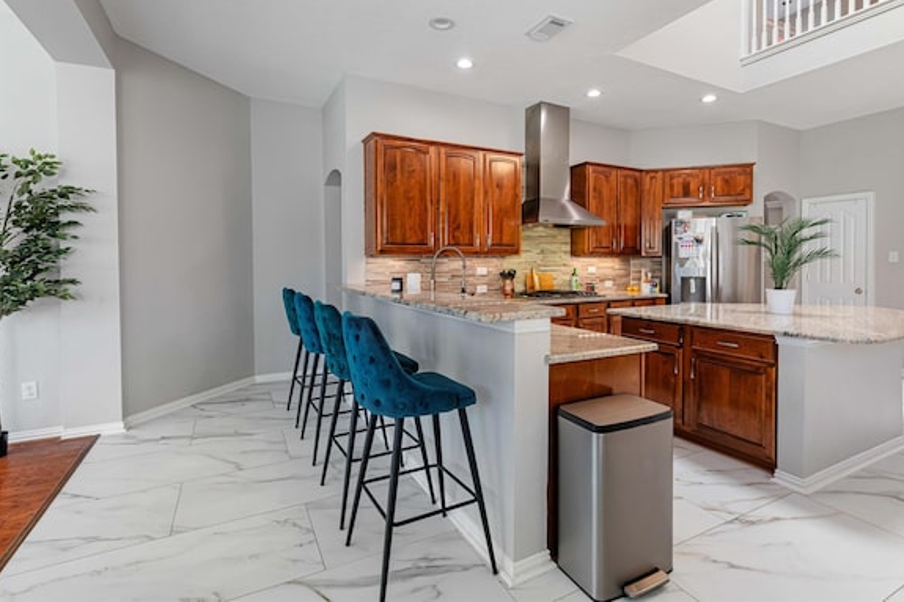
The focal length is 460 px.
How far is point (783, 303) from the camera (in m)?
3.232
